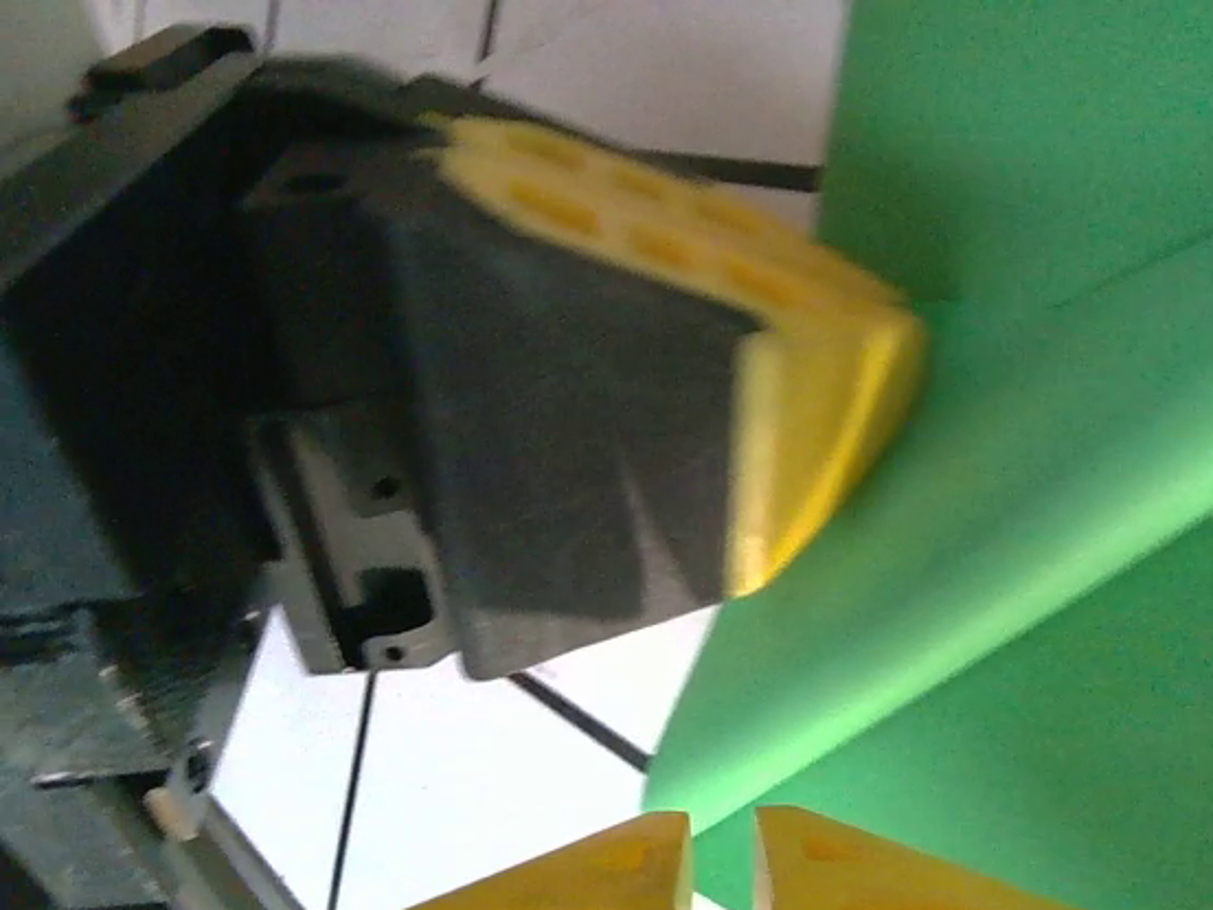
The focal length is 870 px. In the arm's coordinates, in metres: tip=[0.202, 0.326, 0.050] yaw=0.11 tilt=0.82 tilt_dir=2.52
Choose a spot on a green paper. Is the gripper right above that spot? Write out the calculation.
Green paper: pixel (1172, 761)
Where the gripper would land: (891, 783)
Error right in the picture ~ 0.036 m
Error up in the picture ~ 0.007 m
Picture right, in the arm's axes = (cos(yaw), sin(yaw)) = (cos(0.11), sin(0.11)) = (0.994, 0.110)
Picture up, in the arm's axes = (-sin(yaw), cos(yaw)) = (-0.110, 0.994)
Move = error right * picture right + error up * picture up = 0.036 * (0.994, 0.110) + 0.007 * (-0.110, 0.994) = (0.035, 0.011) m
Target = tip + move = (0.202, 0.326) + (0.035, 0.011) = (0.237, 0.337) m
Distance to move = sqrt(0.035**2 + 0.011**2) = 0.037 m
Lined up (within 0.02 m)? 0.037 >= 0.02, so no
